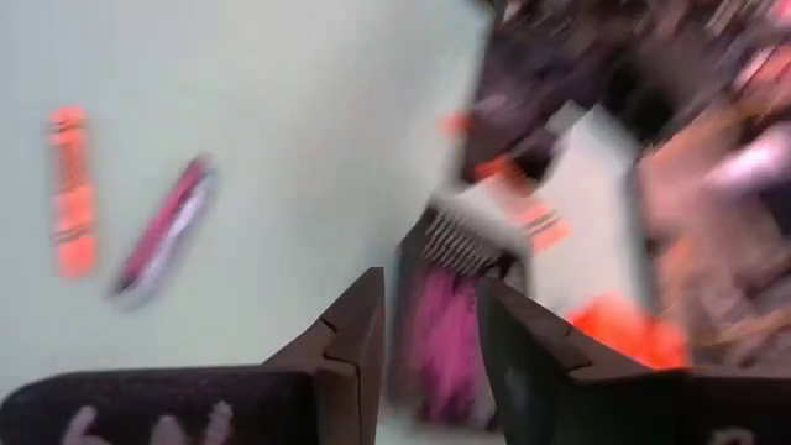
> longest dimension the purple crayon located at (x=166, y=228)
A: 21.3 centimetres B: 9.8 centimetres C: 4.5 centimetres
B
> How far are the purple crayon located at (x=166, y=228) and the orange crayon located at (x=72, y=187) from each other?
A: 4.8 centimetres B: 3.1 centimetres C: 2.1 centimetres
A
